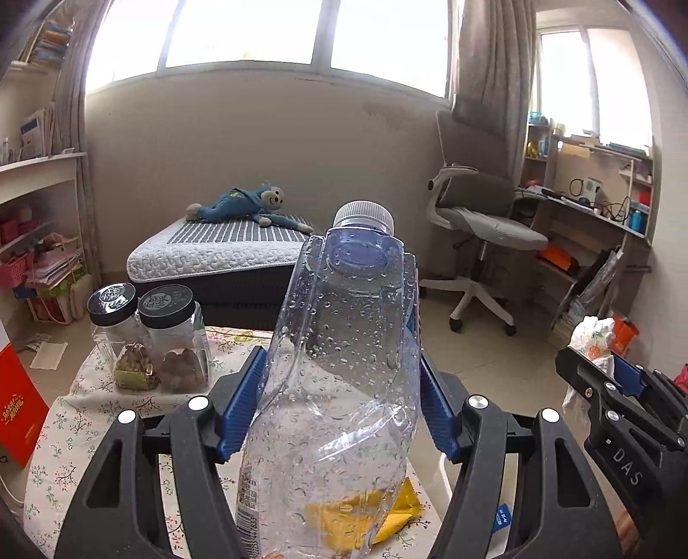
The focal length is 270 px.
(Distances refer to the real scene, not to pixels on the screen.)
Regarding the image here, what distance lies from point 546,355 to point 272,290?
1.224 meters

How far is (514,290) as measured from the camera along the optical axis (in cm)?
133.7

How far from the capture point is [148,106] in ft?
2.466

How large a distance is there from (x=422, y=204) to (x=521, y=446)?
1.424 m

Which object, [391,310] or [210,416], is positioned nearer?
[210,416]

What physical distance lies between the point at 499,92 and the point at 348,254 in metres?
1.686

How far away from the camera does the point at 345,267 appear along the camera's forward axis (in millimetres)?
103

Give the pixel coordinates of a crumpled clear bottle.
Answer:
(340, 366)

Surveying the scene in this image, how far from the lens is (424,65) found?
100.9 centimetres

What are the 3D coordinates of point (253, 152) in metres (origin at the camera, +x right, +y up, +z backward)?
(-0.373, 0.578, -1.015)

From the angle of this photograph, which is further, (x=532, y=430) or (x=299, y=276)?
(x=299, y=276)

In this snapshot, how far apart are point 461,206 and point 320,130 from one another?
0.752m

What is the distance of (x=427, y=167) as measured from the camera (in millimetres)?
1251

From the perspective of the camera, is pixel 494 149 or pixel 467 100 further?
pixel 494 149

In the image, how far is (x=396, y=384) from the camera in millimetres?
84

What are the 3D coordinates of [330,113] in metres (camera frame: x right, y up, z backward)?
(-0.038, 0.774, -1.024)

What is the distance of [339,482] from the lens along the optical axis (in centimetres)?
6.6

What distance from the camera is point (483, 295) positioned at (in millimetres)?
1170
